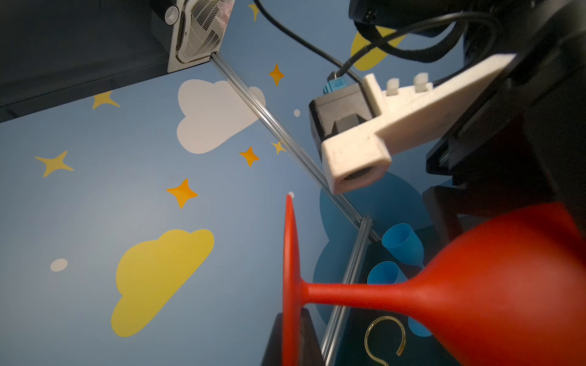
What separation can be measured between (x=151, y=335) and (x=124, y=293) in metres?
0.094

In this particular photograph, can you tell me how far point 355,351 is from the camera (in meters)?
0.591

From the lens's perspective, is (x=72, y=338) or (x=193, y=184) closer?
(x=72, y=338)

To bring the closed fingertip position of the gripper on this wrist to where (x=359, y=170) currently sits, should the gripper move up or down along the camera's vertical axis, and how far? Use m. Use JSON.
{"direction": "up", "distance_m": 0.066}

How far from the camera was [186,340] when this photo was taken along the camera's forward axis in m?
0.437

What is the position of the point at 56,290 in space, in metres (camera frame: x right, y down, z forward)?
(-0.404, 0.140, 0.356)

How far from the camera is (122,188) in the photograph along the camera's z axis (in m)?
0.464

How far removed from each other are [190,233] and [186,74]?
0.492m

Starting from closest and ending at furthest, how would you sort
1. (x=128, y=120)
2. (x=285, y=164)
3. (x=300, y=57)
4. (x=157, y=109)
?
1. (x=128, y=120)
2. (x=157, y=109)
3. (x=300, y=57)
4. (x=285, y=164)

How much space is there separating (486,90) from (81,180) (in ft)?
2.040

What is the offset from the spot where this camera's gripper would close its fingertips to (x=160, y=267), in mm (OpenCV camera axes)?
(-283, 80, 361)

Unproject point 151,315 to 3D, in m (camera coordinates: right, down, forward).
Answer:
(-0.279, 0.213, 0.419)

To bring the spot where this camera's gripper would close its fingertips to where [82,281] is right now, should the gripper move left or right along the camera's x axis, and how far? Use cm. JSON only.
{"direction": "left", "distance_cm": 37.9}

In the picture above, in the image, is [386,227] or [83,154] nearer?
[83,154]

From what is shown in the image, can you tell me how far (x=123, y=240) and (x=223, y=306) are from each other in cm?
25.9

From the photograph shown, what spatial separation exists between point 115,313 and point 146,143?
0.364 m

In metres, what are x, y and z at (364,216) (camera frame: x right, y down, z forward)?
(0.330, 0.055, 0.894)

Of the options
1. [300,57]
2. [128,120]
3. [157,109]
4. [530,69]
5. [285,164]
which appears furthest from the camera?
[285,164]

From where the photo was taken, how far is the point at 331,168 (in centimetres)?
9.8

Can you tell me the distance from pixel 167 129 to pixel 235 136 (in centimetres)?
20.1

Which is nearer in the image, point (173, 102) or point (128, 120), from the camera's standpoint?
point (128, 120)

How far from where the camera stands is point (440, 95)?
0.321 ft

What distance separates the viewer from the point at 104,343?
36.7cm

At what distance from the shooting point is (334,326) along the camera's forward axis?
620 mm

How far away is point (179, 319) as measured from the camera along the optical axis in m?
0.443

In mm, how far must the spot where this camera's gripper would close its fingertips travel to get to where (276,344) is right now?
22

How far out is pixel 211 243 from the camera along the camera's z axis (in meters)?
0.536
